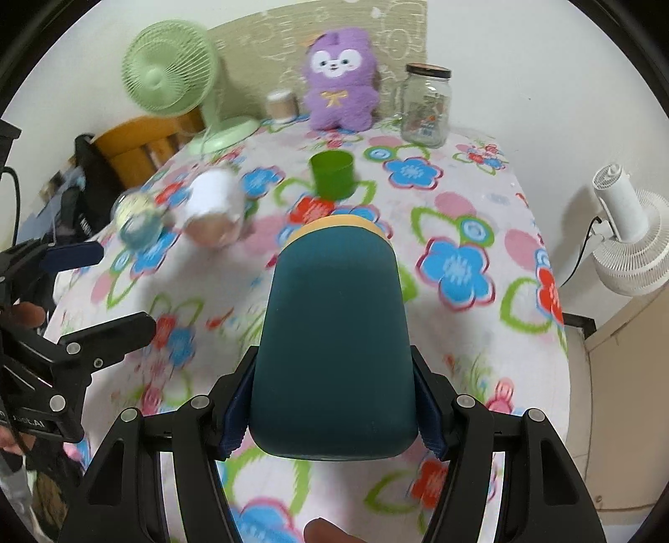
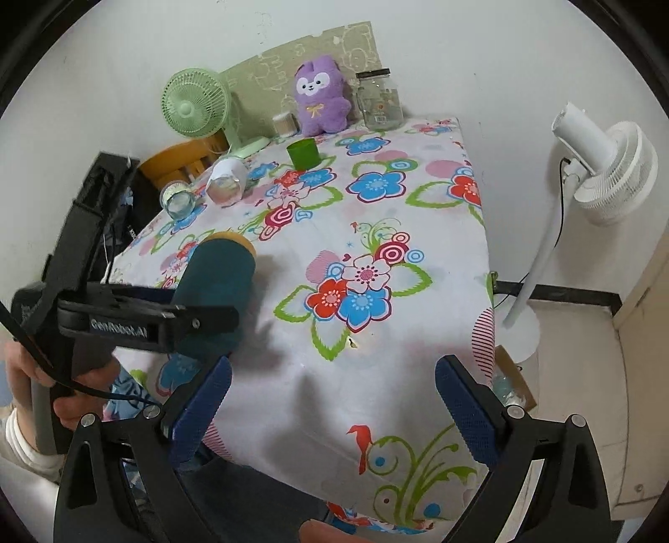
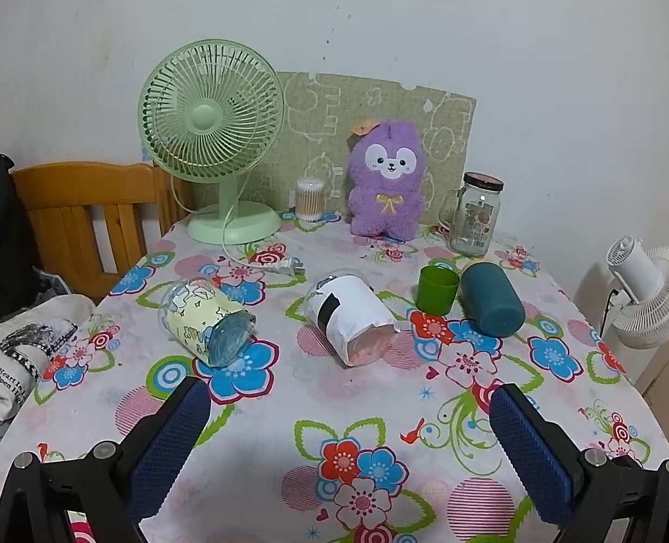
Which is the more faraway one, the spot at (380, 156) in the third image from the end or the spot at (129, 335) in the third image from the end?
spot at (380, 156) in the third image from the end
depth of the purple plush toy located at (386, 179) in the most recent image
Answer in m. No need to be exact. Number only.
0.56
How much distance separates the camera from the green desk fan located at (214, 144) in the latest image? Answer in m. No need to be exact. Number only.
0.42
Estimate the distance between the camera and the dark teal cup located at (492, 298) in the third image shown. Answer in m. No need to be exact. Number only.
0.37
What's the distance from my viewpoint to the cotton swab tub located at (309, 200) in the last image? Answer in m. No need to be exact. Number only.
0.63
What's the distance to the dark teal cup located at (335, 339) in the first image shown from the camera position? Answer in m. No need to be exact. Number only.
0.09
